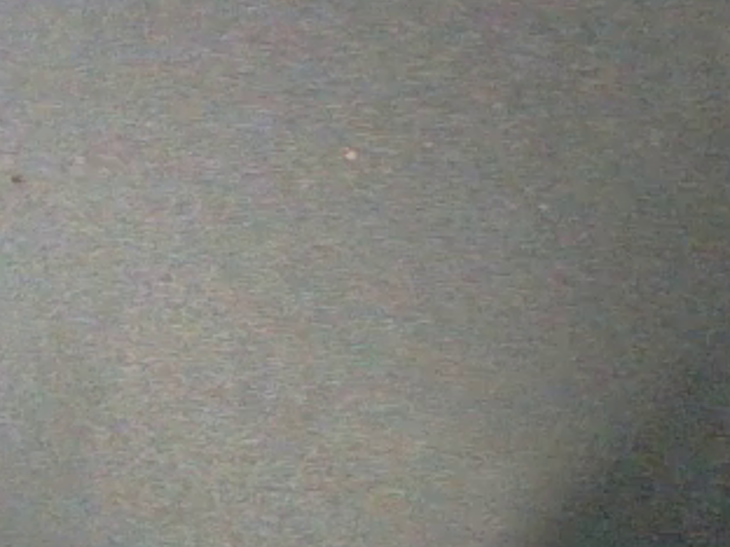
Input: i need the depth for the spot at pixel (293, 510)
Report lengths in cm. Return JSON.
Output: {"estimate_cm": 13}
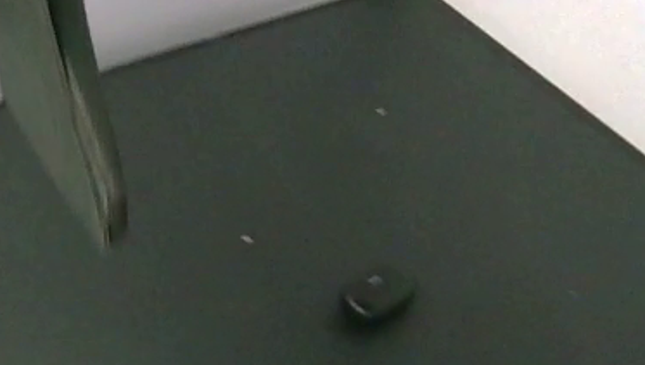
Input: i need the depth for the spot at pixel (308, 229)
Report lengths in cm. Return JSON.
Output: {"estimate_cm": 67}
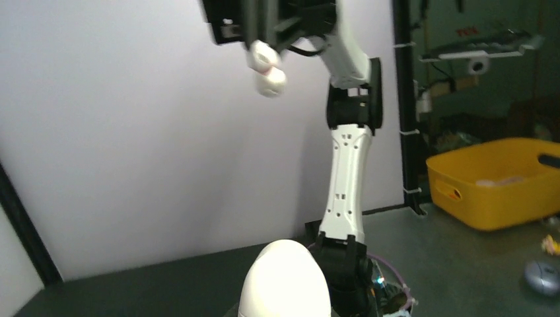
Input: i need the depth for the spot at pixel (387, 75)
Report lengths in cm. Return JSON.
Output: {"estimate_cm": 69}
